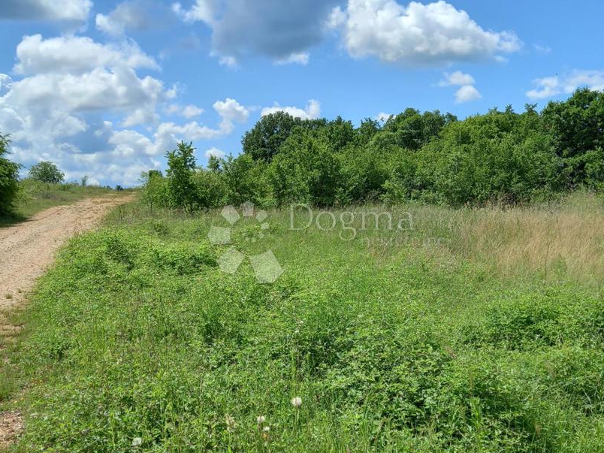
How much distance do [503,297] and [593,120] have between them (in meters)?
27.5

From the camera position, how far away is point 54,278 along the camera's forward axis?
891 centimetres

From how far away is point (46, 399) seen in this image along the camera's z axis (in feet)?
13.9

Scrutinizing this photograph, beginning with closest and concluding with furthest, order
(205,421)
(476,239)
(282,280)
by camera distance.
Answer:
(205,421), (282,280), (476,239)

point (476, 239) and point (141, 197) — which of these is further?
point (141, 197)

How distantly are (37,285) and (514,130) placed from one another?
3233 cm

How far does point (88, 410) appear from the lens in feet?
12.5

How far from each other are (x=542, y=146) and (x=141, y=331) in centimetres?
2176

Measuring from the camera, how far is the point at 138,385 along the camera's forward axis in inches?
156

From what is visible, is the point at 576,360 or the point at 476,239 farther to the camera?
the point at 476,239

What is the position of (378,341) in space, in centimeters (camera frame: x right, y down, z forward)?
(72, 107, 430)

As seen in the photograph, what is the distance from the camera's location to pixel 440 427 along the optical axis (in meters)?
3.33

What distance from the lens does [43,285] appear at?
340 inches

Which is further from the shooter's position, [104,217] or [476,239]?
[104,217]

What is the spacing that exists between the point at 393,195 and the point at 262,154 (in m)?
44.0

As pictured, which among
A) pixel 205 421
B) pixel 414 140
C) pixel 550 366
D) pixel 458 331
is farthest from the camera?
pixel 414 140

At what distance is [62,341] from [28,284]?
4.63 metres

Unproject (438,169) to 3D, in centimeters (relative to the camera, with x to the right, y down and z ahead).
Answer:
(553, -229, 1873)

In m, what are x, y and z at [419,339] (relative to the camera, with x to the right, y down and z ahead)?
(1.10, 1.06, 4.29)

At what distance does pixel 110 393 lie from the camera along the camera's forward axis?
3.94m

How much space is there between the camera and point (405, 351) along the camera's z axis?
13.4ft

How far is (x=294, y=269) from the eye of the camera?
25.8 ft

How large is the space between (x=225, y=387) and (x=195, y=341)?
3.97 feet
